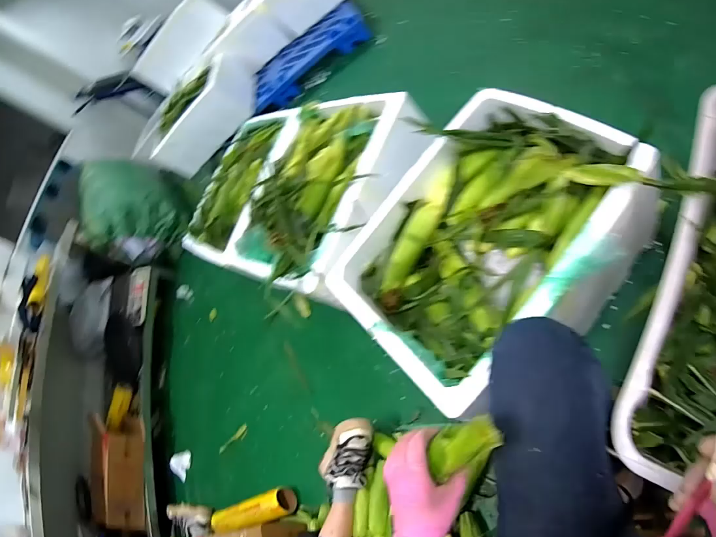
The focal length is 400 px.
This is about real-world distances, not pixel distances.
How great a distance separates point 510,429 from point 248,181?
118.2 cm

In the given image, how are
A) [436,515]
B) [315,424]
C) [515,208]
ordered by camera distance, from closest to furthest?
1. [436,515]
2. [515,208]
3. [315,424]

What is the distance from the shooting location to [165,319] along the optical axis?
218.6 centimetres

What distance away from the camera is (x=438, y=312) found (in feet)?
2.637

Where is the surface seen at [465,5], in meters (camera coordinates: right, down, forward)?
(0.479, -1.290, 1.590)

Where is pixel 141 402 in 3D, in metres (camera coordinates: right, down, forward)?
(-1.118, 0.644, 1.742)

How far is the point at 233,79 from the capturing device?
1.946 m

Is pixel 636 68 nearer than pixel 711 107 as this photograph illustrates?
No

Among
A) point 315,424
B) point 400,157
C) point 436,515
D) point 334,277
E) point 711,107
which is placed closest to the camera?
point 436,515

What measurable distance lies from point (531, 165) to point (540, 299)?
0.997 ft

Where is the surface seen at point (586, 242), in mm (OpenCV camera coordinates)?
(362, -48, 565)

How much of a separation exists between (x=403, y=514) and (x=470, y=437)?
126mm

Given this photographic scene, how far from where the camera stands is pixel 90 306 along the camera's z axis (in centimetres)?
214.0

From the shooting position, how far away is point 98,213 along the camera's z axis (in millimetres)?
1890

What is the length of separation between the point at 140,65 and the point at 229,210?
62.30 inches

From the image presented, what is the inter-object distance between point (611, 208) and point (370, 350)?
2.575 ft

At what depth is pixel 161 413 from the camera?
191.5 cm

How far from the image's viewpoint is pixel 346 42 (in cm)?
185.6

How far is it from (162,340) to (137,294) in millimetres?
311

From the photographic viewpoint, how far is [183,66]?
1.978 metres

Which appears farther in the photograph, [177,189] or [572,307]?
[177,189]

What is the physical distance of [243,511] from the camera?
1137 millimetres

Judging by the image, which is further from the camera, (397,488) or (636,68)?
(636,68)
